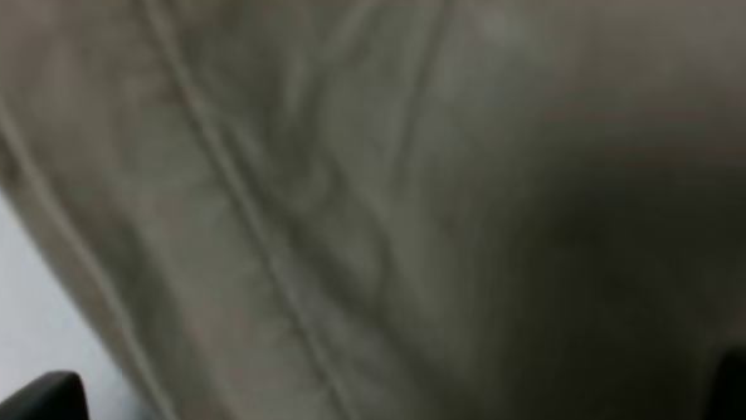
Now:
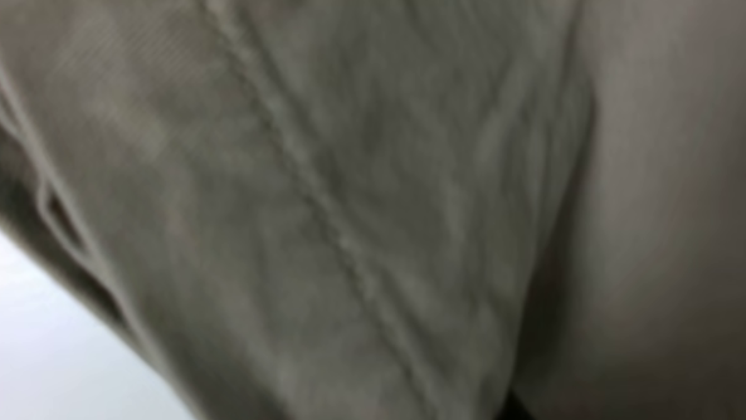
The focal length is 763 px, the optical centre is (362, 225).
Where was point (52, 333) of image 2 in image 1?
out of view
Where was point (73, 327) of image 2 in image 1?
out of view
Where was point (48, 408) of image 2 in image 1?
out of view
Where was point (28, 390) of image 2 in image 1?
out of view
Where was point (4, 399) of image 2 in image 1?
out of view
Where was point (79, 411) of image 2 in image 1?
out of view
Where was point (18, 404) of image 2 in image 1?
out of view
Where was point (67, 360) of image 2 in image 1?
out of view
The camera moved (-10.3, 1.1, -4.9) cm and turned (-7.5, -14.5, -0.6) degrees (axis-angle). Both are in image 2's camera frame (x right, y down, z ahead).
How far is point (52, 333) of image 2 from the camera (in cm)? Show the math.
Same point in image 1: out of view, so can't triangulate
Depth by eye ≈ 19.4 cm
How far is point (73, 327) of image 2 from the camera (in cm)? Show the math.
Same point in image 1: out of view, so can't triangulate
Depth by eye ≈ 19.4 cm
